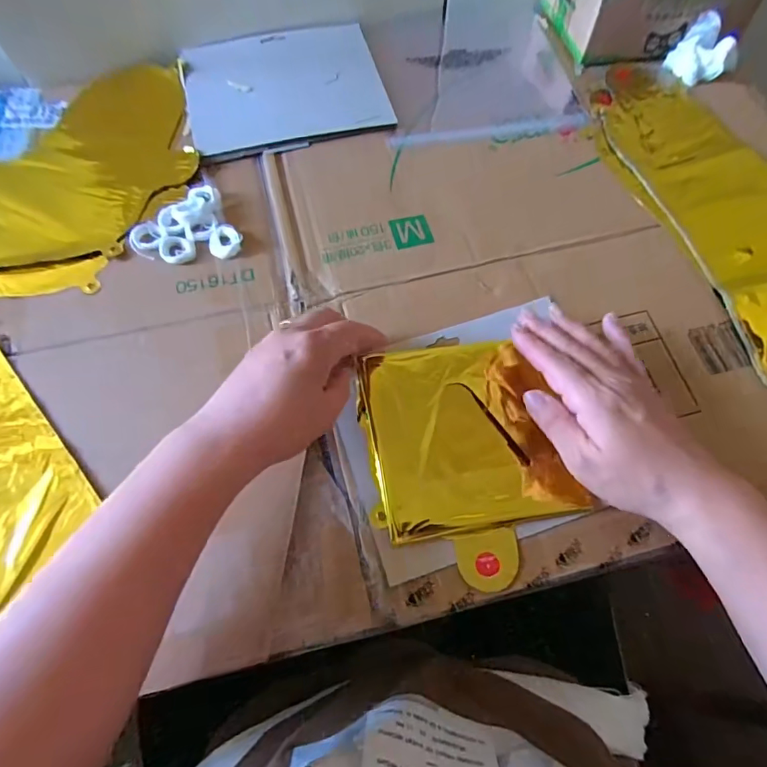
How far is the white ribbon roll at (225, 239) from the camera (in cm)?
41.3
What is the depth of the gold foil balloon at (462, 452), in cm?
34.6
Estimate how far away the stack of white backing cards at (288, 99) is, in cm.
50.0
